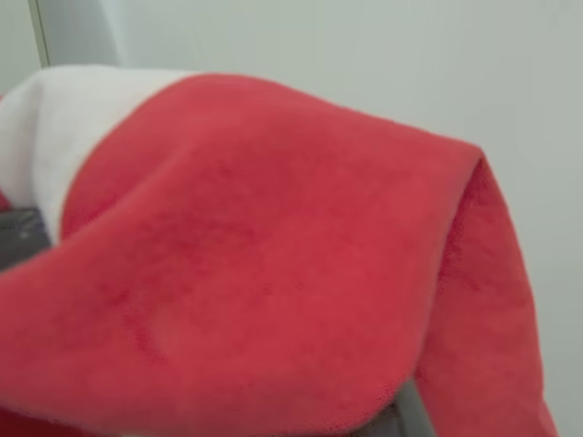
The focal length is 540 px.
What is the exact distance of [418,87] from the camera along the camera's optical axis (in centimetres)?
54.2

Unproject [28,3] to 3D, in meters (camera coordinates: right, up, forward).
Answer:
(-0.311, 0.254, 0.639)

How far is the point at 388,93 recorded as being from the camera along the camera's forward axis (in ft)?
1.867

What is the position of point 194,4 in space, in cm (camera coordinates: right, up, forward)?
(-13.5, 29.4, 73.7)

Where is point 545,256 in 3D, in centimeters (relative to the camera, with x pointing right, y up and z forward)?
(25.0, -3.8, 51.0)

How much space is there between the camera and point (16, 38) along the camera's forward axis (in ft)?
2.074

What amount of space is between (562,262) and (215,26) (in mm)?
527

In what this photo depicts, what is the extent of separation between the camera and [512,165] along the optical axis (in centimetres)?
49.9

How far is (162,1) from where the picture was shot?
0.782 meters

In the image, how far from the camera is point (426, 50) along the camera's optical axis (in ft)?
1.706

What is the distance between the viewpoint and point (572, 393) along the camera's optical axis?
0.544 meters

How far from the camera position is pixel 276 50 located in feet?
2.171

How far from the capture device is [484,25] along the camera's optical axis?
1.547ft
